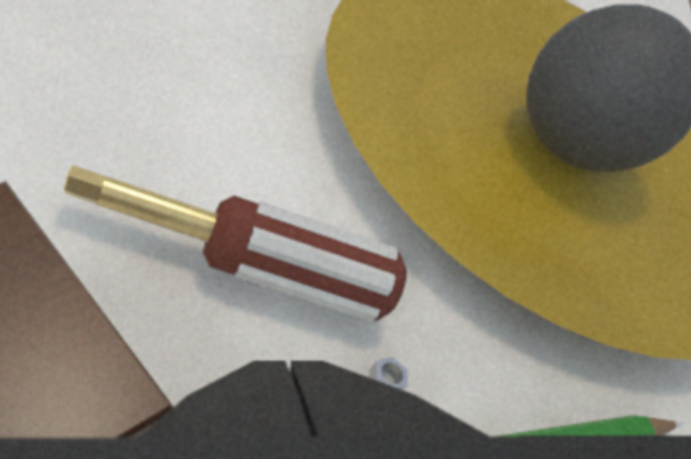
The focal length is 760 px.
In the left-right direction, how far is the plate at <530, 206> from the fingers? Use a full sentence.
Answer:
The side offset from the fingertips to the plate at <530, 206> works out to 9.9 centimetres right.
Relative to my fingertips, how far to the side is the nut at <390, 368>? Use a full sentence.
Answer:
Seen from the wrist camera, the nut at <390, 368> is offset from the fingertips by 3.5 centimetres right.
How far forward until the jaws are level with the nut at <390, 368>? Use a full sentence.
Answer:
To be level with the nut at <390, 368>, the gripper must still advance 6.9 centimetres.
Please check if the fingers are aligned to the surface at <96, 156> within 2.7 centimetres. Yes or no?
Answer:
No.
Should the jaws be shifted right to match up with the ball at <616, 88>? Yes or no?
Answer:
Yes.
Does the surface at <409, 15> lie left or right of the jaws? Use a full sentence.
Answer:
For alignment with the surface at <409, 15>, the direction of travel is right.
